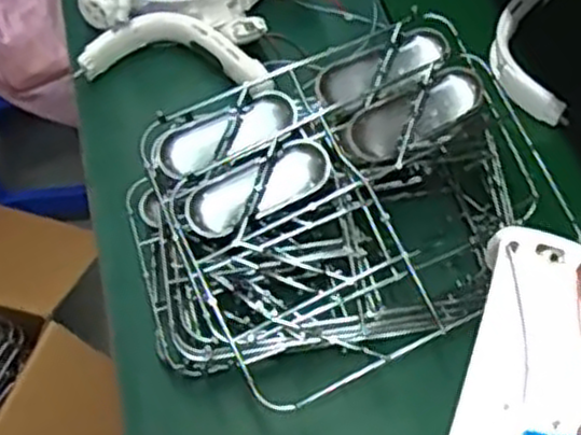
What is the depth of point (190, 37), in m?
0.909
